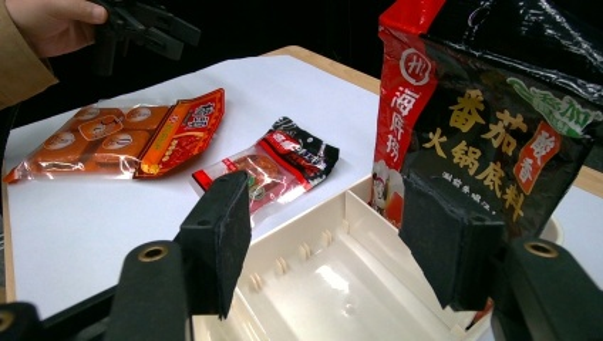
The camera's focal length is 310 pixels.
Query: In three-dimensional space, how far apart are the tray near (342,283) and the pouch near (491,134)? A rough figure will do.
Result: Approximately 17 cm.
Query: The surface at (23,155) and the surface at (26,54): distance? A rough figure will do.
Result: Just about 15 cm.
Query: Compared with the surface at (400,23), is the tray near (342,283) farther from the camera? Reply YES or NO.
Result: YES.
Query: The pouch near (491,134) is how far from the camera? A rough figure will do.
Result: 17 cm from the camera.
